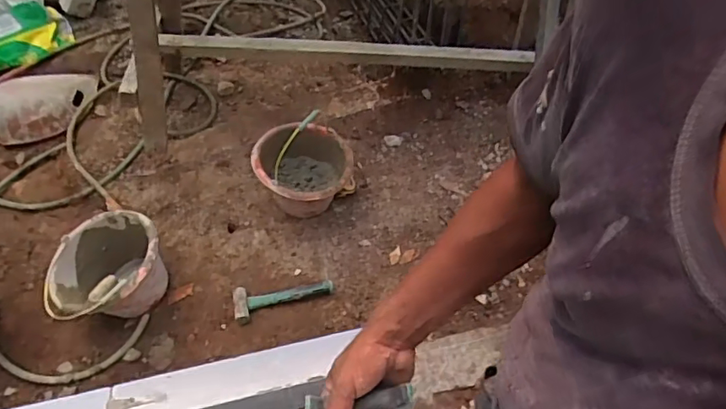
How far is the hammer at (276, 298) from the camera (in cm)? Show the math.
Opposite edges: (232, 298), (333, 290)
Actual size across the line of sight ≈ 29.4 cm
Size in pixels = √((333 - 232)² + (298 - 290)²) = 101 px
Focal length ≈ 540 px
Depth = focal length × actual size / size in pixels = 540 × 29.4 / 101 = 157.2 cm
